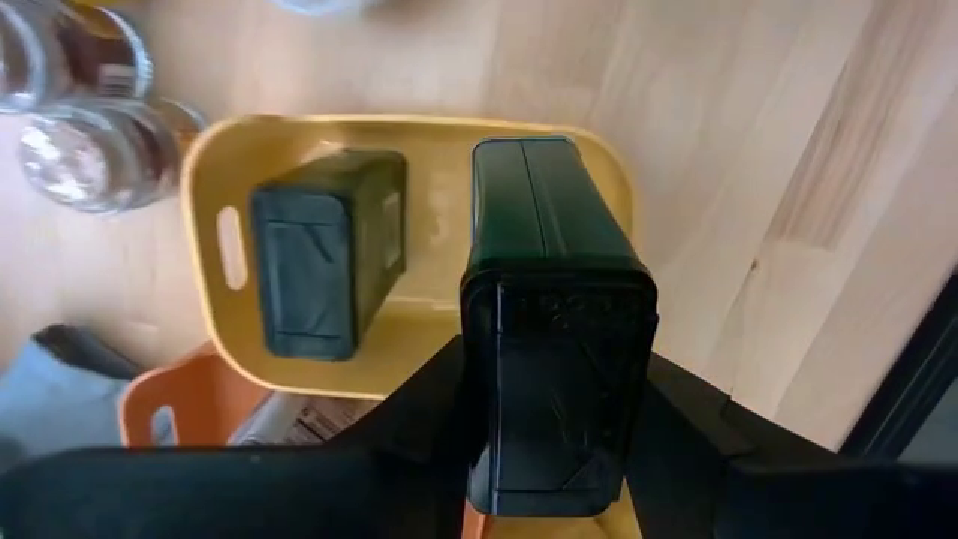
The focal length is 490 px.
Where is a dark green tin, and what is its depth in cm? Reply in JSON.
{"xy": [557, 324], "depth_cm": 7.8}
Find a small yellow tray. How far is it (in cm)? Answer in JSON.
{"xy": [412, 165], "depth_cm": 21.4}
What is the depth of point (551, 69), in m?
0.201
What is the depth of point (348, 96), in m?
0.208
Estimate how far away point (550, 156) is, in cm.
12.5
